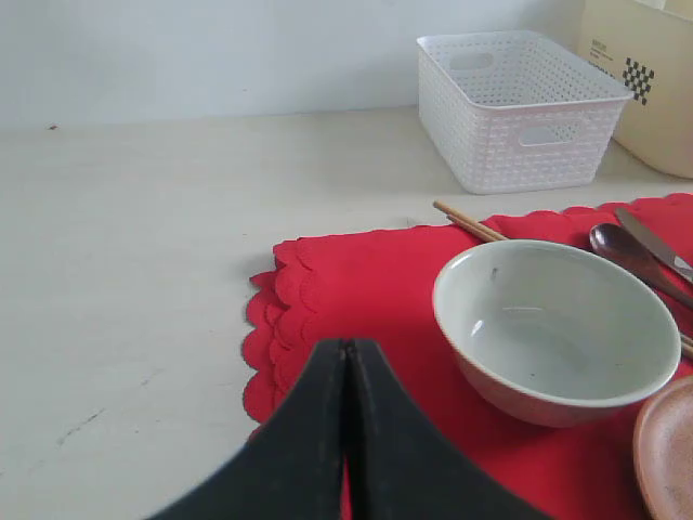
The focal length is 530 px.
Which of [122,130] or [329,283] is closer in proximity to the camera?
[329,283]

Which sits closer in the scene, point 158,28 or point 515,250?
point 515,250

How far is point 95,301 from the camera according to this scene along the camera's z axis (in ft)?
1.289

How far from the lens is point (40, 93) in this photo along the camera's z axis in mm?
615

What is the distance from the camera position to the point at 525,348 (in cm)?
34.5

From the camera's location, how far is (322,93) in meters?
0.654

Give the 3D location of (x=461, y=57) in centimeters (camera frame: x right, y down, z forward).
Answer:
(13.8, -20.9, 62.9)

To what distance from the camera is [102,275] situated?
41.7 centimetres

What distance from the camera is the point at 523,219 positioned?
1.495 feet

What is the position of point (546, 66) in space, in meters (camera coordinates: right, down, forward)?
(0.225, -0.189, 0.599)

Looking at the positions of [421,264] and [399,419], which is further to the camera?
[421,264]

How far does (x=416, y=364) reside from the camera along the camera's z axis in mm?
332

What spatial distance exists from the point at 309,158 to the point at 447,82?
0.529ft

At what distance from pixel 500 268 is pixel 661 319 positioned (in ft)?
0.306

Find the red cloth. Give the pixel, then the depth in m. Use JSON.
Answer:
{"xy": [357, 284], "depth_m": 0.390}

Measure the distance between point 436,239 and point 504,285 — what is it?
0.286ft

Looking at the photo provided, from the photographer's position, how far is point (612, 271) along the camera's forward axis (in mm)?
326

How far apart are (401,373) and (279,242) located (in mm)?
170
